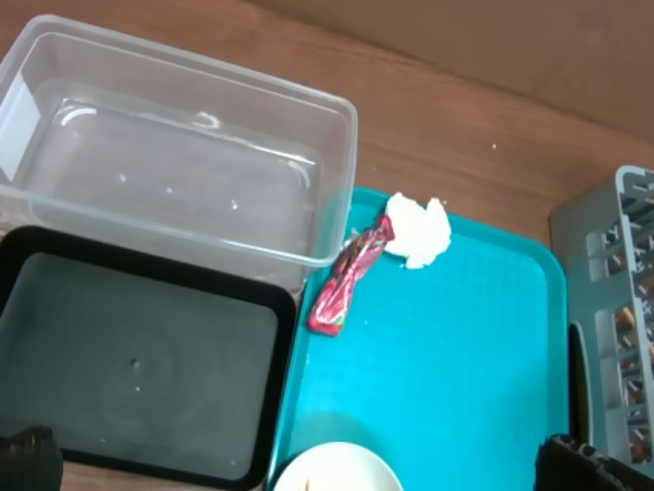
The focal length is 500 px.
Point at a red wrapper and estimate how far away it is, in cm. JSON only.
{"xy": [332, 307], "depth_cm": 49.8}
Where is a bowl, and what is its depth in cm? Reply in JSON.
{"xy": [338, 477], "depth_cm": 44.5}
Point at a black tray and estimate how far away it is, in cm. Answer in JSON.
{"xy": [123, 346], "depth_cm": 45.8}
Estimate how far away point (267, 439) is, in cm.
45.2
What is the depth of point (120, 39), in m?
0.457
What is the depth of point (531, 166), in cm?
66.5
